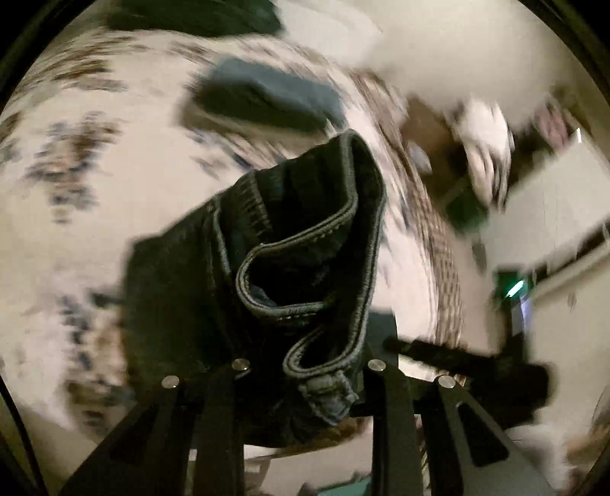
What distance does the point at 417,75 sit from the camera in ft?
4.157

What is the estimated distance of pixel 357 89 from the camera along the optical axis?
85.0 centimetres

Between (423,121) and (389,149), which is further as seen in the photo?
(423,121)

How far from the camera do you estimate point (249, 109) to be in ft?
0.934

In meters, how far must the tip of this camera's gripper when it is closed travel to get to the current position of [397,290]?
0.249

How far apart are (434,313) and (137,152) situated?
52.2 cm

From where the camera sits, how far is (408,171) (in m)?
0.542

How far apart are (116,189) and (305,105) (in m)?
0.284

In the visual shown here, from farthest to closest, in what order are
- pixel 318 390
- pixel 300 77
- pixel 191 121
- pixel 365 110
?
pixel 365 110 → pixel 300 77 → pixel 191 121 → pixel 318 390

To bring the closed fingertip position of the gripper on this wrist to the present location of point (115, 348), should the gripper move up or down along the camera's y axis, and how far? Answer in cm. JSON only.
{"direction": "down", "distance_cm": 4.7}

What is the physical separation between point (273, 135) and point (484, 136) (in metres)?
1.595

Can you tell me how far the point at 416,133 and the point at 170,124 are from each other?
1.710 meters

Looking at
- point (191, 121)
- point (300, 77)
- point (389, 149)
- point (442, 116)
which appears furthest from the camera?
point (442, 116)

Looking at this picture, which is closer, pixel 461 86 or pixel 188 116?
pixel 188 116

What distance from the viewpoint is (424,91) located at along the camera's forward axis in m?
1.384

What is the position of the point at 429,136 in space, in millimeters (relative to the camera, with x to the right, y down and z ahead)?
(905, -884, 1393)

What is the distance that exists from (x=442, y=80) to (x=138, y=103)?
6.787 feet

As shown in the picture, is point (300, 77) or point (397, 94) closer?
point (300, 77)

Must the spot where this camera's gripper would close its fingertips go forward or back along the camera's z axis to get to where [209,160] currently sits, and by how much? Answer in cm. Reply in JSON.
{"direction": "forward", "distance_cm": 14.5}

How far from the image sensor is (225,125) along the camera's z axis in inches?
11.89

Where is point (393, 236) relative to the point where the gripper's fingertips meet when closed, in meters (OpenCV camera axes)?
(0.148, -0.069, 0.252)

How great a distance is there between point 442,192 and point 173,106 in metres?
2.107

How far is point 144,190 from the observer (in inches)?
8.54

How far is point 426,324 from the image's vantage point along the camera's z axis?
0.342 meters

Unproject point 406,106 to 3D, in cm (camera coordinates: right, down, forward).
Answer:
(77.9, -117.9, 144.7)

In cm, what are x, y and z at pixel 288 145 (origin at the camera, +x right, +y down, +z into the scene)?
(-3.0, -18.4, 35.7)

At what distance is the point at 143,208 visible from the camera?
21.0 cm
